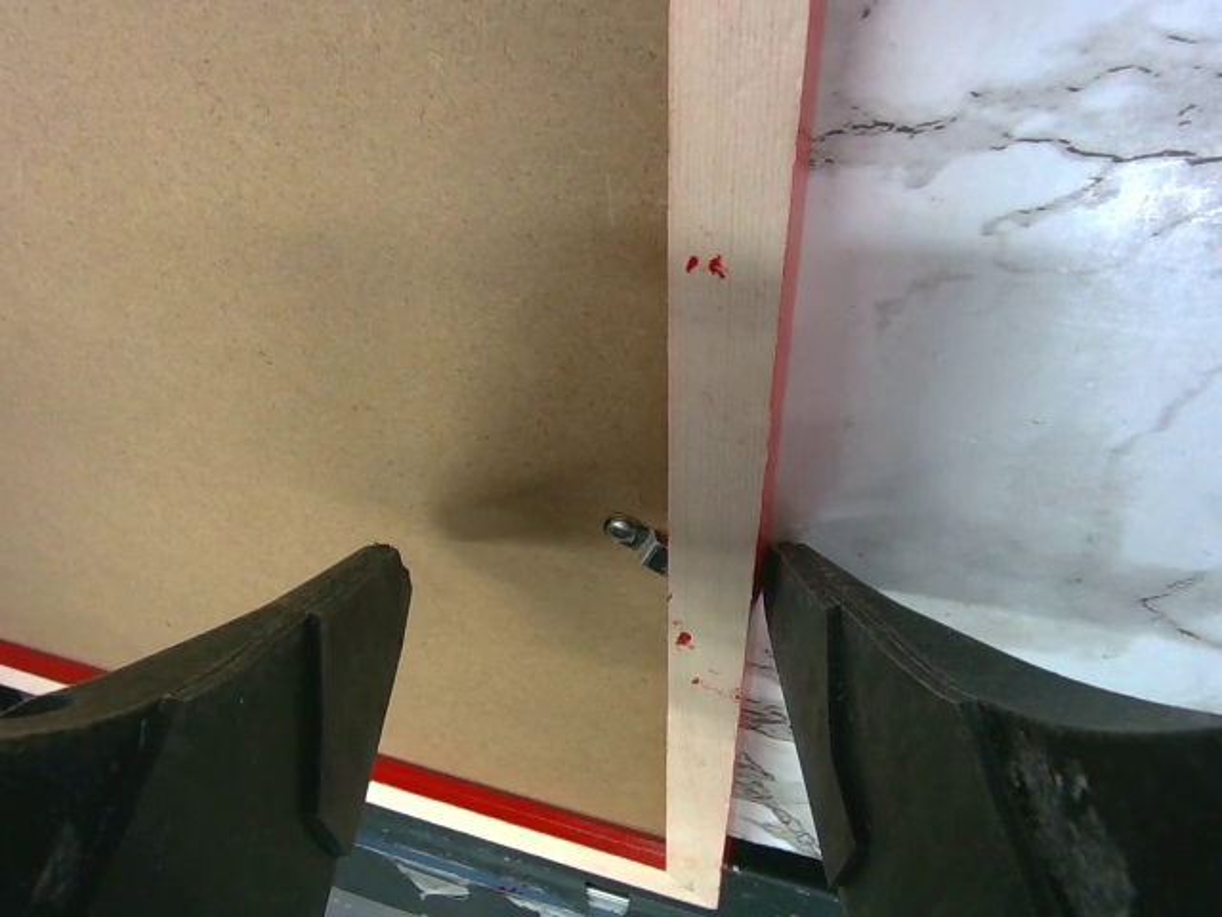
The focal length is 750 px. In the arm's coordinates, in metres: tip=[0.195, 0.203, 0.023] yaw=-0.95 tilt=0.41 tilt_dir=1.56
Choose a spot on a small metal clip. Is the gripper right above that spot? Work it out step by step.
Small metal clip: pixel (625, 530)
Going straight down, the gripper lands at: (599, 535)
Gap right in the image ~ 0.006 m
Gap up in the image ~ 0.003 m
Image right, in the arm's axes = (cos(yaw), sin(yaw)) = (cos(-0.95), sin(-0.95)) = (0.582, -0.813)
Image up, in the arm's axes = (-sin(yaw), cos(yaw)) = (0.813, 0.582)
Move = gap right * image right + gap up * image up = 0.006 * (0.582, -0.813) + 0.003 * (0.813, 0.582) = (0.006, -0.003) m
Goal = tip + move = (0.195, 0.203) + (0.006, -0.003) = (0.201, 0.200) m
Distance to move = sqrt(0.006**2 + (-0.003)**2) = 0.007 m
Lined up (within 0.02 m)? 0.007 < 0.02, so yes
